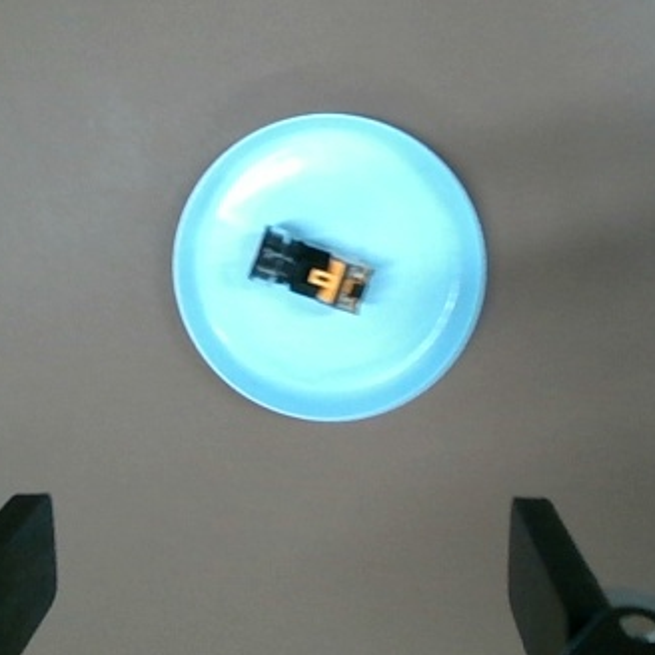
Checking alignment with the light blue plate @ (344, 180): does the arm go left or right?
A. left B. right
B
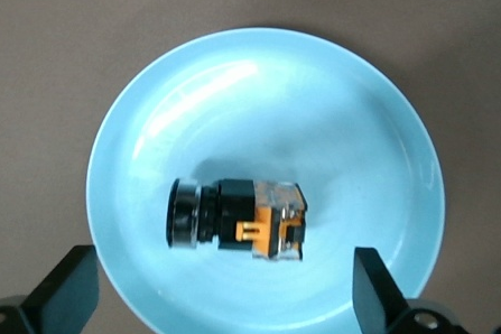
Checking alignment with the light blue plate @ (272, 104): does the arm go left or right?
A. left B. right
B
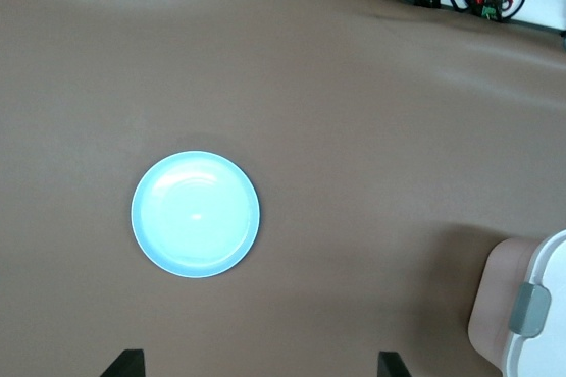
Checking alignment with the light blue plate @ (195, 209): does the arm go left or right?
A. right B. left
B
